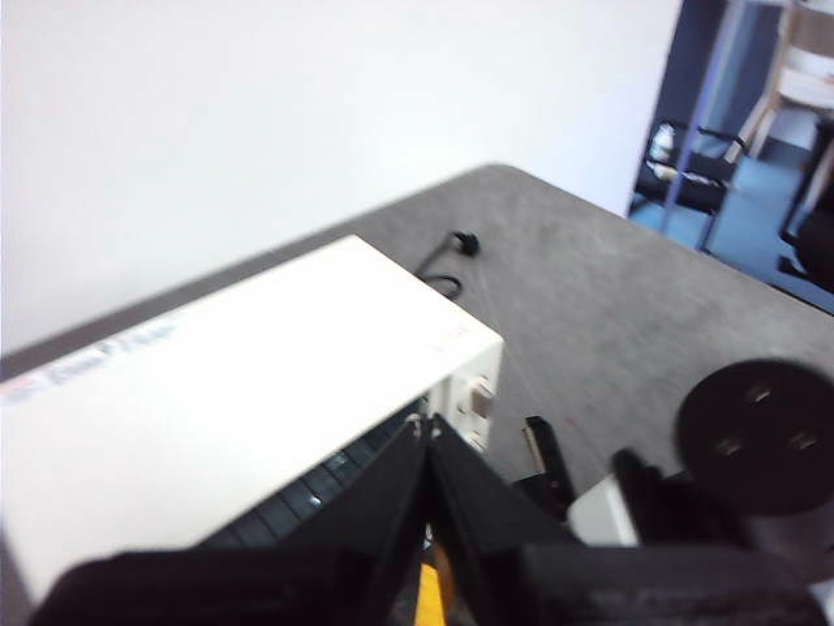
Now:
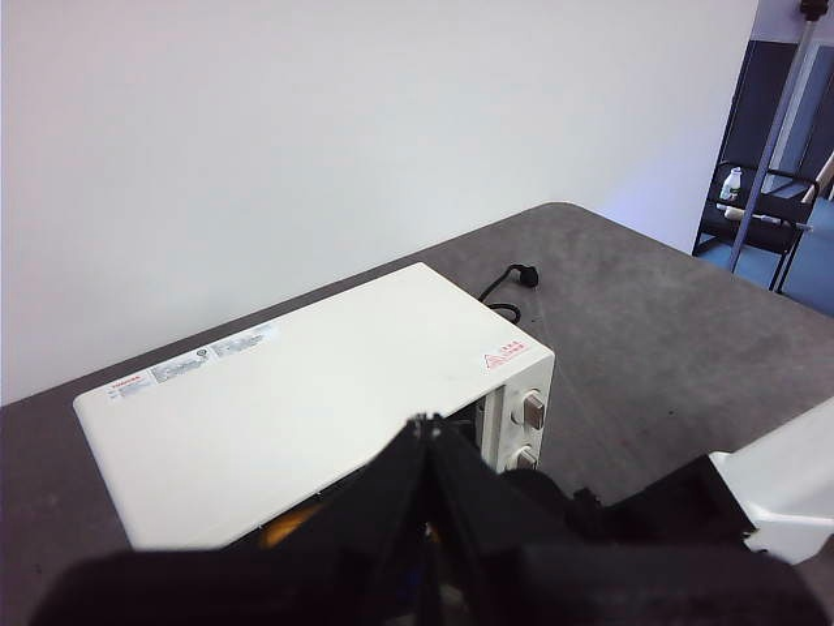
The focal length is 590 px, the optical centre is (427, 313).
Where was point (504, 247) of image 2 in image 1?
[443, 212]
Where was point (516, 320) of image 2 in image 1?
[458, 293]
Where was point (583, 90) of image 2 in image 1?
[522, 45]
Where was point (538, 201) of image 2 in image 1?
[476, 162]
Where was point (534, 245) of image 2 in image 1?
[474, 211]
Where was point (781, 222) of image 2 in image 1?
[708, 181]
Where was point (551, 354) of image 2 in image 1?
[499, 339]
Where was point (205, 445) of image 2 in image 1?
[108, 463]
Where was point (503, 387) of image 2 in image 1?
[449, 378]
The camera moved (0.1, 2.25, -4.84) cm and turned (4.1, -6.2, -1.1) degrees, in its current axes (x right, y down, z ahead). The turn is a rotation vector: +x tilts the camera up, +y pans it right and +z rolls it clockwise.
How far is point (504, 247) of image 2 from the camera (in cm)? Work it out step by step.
Match in image 1: (443, 212)
Lens distortion: small
With the camera's turn undone = (443, 212) rotated by (-4.1, 6.2, 1.1) degrees = (508, 255)
Parallax in y = 255 - 247 = 8 px, too small to triangulate
Estimated depth ≈ 109.8 cm
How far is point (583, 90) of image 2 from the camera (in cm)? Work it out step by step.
Match in image 1: (522, 45)
Lens distortion: small
With the camera's turn undone = (522, 45) rotated by (-4.1, 6.2, 1.1) degrees = (590, 91)
Parallax in x = 590 - 583 = 7 px, too small to triangulate
Estimated depth ≈ 116.9 cm
